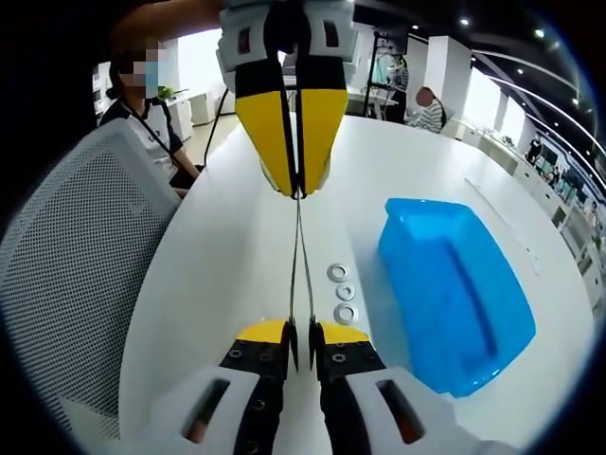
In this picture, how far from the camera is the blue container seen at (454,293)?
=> That's 15.1 centimetres.
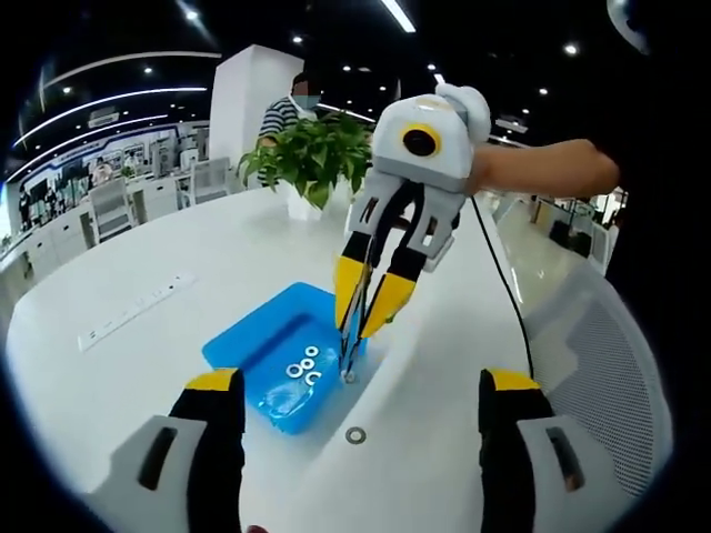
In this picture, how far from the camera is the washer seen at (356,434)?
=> That's 18.3 centimetres.
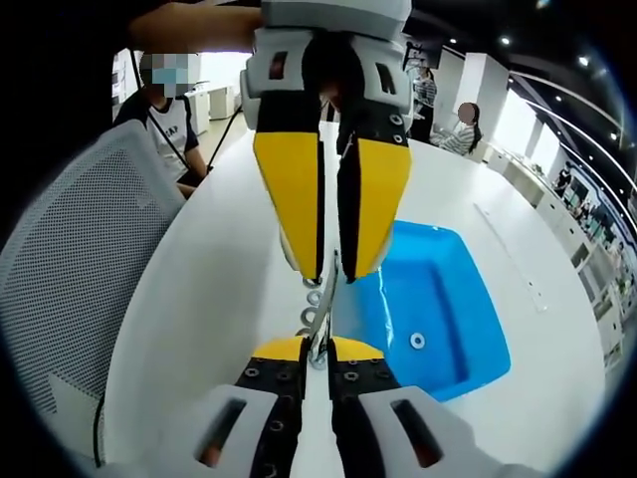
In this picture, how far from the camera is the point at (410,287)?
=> That's 20.9 centimetres.
